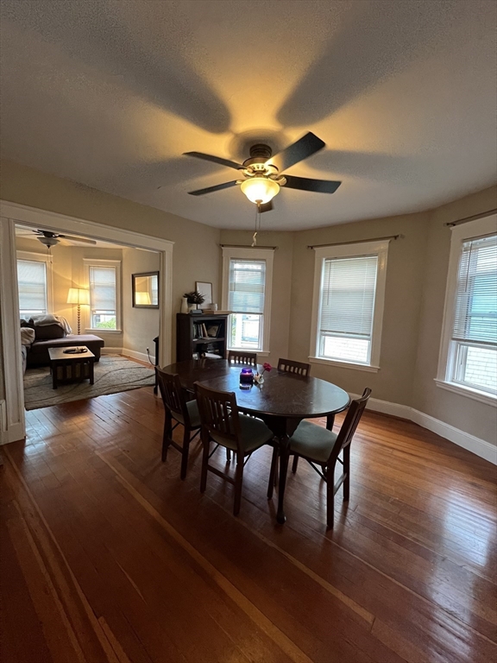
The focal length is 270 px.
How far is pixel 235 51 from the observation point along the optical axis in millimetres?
1352

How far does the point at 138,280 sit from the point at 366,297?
4.84 metres

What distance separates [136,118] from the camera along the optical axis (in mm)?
1857

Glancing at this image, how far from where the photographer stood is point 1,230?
2.55m

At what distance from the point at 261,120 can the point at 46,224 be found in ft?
7.80

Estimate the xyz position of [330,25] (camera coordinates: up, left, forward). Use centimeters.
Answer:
(136, -37, 121)

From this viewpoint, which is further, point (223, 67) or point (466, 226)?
point (466, 226)

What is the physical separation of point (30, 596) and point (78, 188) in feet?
11.1

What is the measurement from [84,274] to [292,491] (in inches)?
276

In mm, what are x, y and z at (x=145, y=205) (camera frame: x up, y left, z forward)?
(1654, 1358, 3607)

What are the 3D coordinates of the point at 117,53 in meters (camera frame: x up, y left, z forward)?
(1.41, 0.66, 1.39)

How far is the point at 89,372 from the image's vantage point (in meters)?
4.66

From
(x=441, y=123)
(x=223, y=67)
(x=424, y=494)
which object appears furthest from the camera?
(x=424, y=494)

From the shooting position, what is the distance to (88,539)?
167cm

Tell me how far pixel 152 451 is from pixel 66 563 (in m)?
1.16

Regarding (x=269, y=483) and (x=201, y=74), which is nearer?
(x=201, y=74)

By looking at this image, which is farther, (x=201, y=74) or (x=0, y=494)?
(x=0, y=494)

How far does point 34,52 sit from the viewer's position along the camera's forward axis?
4.60 ft

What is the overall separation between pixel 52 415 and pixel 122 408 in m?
0.80

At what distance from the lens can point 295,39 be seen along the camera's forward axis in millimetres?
1279

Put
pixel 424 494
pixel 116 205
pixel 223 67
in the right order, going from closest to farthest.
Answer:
pixel 223 67, pixel 424 494, pixel 116 205

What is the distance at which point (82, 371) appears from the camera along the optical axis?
4.62 metres

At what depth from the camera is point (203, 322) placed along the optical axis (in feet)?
14.1
